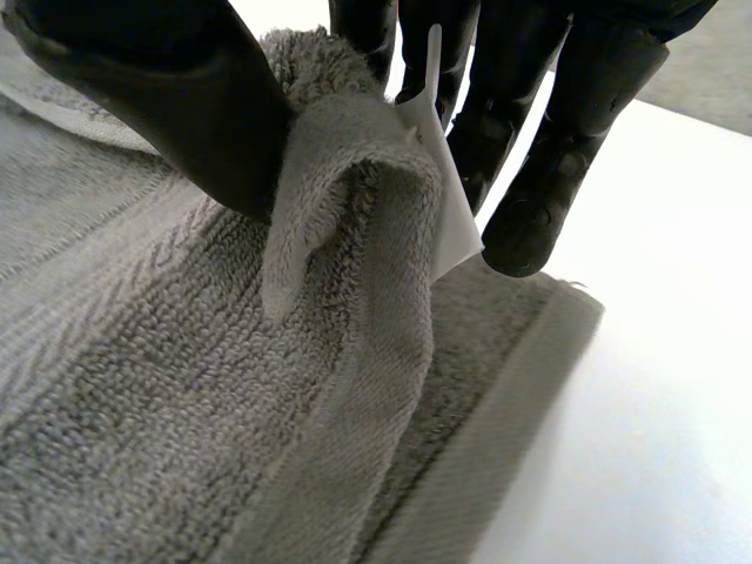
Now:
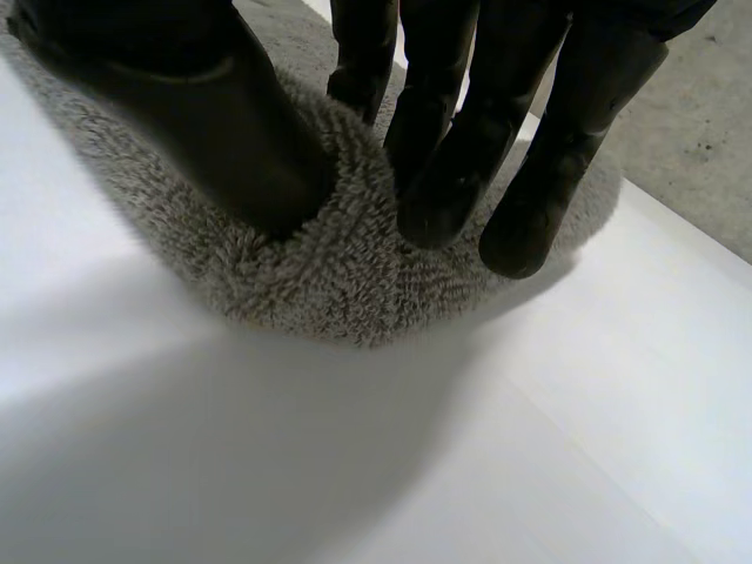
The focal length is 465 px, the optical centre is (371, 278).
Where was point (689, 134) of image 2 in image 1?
out of view
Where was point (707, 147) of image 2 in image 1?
out of view
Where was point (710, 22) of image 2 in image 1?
out of view
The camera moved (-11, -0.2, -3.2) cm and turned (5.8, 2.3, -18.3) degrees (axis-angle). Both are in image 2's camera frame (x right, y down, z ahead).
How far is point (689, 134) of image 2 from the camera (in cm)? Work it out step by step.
Same point in image 1: out of view, so can't triangulate
Estimated depth ≈ 54.7 cm
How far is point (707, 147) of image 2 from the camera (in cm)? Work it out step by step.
Same point in image 1: out of view, so can't triangulate
Estimated depth ≈ 54.0 cm
